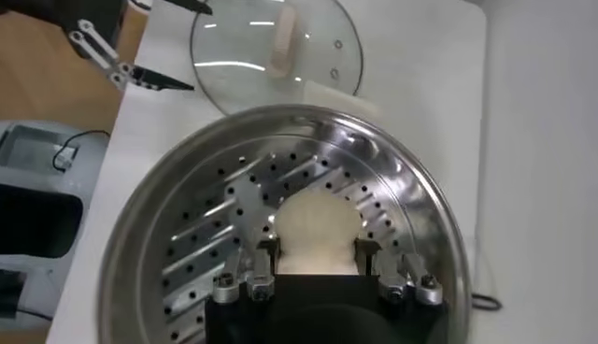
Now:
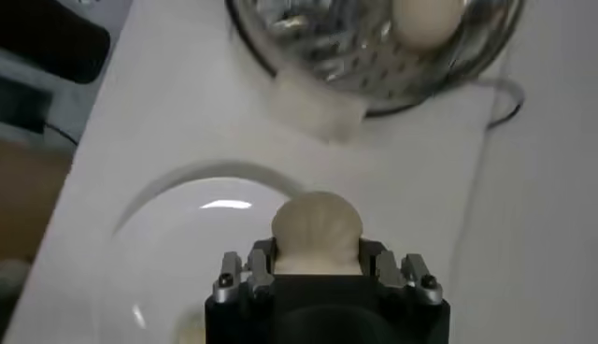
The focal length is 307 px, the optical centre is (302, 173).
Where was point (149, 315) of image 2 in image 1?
out of view
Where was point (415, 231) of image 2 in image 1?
out of view
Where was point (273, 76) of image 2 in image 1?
hidden
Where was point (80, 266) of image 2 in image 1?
out of view
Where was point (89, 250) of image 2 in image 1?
out of view
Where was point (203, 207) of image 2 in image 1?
out of view
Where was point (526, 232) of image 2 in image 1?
out of view
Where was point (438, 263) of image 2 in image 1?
out of view
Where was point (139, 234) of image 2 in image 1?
out of view
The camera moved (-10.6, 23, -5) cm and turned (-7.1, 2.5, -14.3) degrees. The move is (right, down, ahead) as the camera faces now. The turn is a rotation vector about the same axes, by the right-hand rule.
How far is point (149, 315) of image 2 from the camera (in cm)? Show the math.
Same point in image 1: out of view, so can't triangulate
Depth by eye ≈ 43.9 cm
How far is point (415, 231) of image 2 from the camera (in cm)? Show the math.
Same point in image 1: out of view, so can't triangulate
Depth by eye ≈ 54.5 cm
